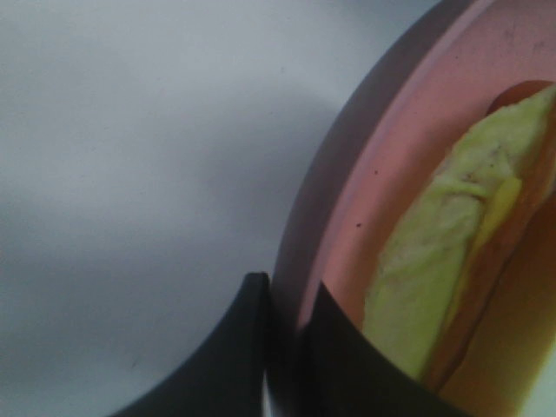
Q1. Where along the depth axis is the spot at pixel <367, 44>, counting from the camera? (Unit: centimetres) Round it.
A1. Close to 31 centimetres.

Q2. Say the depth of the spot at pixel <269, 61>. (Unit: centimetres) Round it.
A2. Looks like 27 centimetres.

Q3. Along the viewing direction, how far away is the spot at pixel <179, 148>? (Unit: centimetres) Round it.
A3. 25 centimetres.

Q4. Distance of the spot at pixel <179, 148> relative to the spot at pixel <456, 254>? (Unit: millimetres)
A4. I'd say 167 millimetres.

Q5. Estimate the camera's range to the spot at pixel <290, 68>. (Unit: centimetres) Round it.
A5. About 28 centimetres.

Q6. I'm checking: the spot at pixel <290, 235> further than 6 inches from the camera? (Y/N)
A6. N

